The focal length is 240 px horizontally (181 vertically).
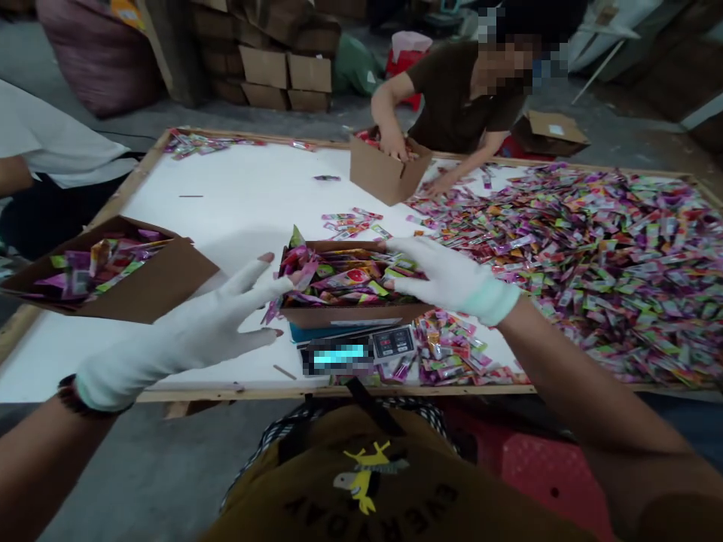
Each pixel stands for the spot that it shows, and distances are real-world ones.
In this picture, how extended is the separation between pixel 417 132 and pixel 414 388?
1270mm

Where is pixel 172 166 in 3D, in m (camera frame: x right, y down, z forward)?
(-0.690, -0.506, 0.899)

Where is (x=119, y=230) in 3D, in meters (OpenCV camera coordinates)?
(-0.503, -0.113, 0.517)

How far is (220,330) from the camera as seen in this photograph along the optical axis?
0.707ft

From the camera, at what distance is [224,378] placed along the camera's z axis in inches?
23.37

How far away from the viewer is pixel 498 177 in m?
1.046

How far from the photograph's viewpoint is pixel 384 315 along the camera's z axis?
441mm

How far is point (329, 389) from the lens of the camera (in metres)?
0.558

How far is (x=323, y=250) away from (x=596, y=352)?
862 millimetres

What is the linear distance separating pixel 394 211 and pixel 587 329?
801mm

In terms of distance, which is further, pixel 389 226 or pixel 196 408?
pixel 389 226

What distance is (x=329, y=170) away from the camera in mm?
930

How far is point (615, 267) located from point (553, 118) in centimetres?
125.4

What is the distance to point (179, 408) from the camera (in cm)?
55.0

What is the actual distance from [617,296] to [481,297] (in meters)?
0.816

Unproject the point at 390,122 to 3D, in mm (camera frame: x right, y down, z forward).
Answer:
(89, -609, 729)

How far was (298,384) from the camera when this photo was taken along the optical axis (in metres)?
0.567

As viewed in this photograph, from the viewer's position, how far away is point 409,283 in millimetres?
262

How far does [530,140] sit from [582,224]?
103.7cm
